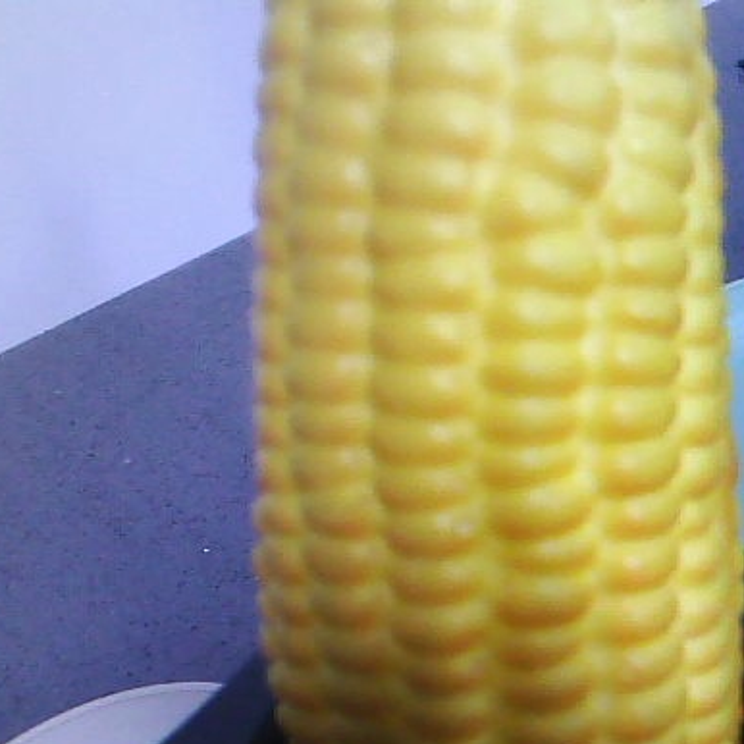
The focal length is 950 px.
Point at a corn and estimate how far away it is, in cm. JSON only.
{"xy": [502, 558], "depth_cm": 7.6}
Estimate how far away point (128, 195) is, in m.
0.595
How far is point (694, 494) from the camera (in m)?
0.083
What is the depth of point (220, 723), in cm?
8.8
